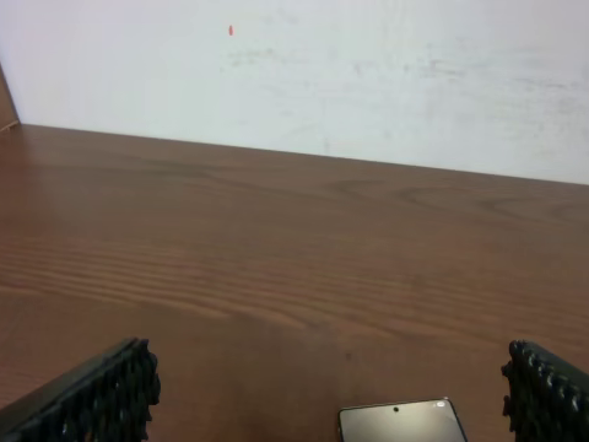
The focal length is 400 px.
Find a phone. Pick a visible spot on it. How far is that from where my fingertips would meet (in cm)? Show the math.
Where the fingertips would meet: pixel (336, 362), depth ≈ 9.5 cm
Phone: pixel (423, 421), depth ≈ 24.8 cm
Ahead = object depth − fingertip depth = 24.8 − 9.5 = 15.3 cm
Right of the fingertips ≈ 5.3 cm
Down from the fingertips ≈ 9.2 cm
Distance = √(ahead² + right² + down²) = √(15.3² + 5.3² + 9.2²) = 18.6 cm
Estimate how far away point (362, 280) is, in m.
0.37
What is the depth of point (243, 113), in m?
0.60
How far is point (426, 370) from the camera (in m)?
0.29
